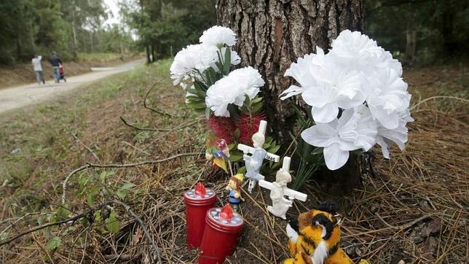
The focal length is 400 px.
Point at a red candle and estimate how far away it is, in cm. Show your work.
Position in the image: (197, 212)
Edges: (191, 248), (201, 182)
Apparent size = √((201 - 191)² + (248 - 182)²) = 67 px
True size ≈ 12.5 cm
Depth = focal length × true size / apparent size = 400 × 12.5 / 67 = 74.6 cm
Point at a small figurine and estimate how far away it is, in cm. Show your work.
Position in the image: (256, 156)
Edges: (250, 192), (261, 120)
Apparent size = √((261 - 250)² + (192 - 120)²) = 73 px
True size ≈ 13.9 cm
Depth = focal length × true size / apparent size = 400 × 13.9 / 73 = 76.2 cm
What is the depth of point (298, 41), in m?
0.832
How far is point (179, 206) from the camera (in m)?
0.870
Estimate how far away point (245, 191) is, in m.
0.809
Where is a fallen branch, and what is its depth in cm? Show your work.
Position in the image: (116, 165)
Edges: (62, 183), (197, 152)
Apparent size = √((197 - 62)² + (183 - 152)²) = 139 px
True size ≈ 34.4 cm
Depth = focal length × true size / apparent size = 400 × 34.4 / 139 = 99.0 cm
